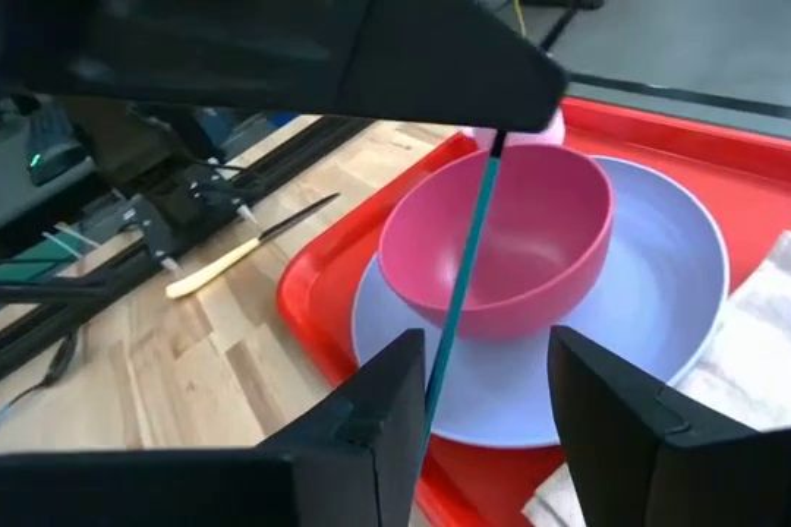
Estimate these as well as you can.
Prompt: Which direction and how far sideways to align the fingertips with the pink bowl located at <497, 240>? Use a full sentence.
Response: For the fingers to line up with the pink bowl located at <497, 240>, the hand should shift 3.1 centimeters to the right.

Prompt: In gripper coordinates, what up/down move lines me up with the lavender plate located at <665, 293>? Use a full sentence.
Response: The up/down move of the end effector in its own frame that lines it up with the lavender plate located at <665, 293> is 6.8 centimeters down.

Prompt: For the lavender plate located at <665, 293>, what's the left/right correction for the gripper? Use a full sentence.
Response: With respect to the gripper tips, the lateral displacement of the lavender plate located at <665, 293> is 13.5 centimeters to the right.

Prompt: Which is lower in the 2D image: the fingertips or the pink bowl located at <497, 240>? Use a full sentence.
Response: The fingertips are lower in the 2D image.

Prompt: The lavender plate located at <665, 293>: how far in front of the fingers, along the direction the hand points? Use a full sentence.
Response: The forward distance from the fingertips along the tool axis to the lavender plate located at <665, 293> is 18.4 centimeters.

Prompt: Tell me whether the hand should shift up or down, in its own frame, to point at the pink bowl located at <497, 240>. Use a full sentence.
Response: In gripper coordinates, the vertical direction toward the pink bowl located at <497, 240> is down.

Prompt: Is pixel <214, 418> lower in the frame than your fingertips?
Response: Yes.

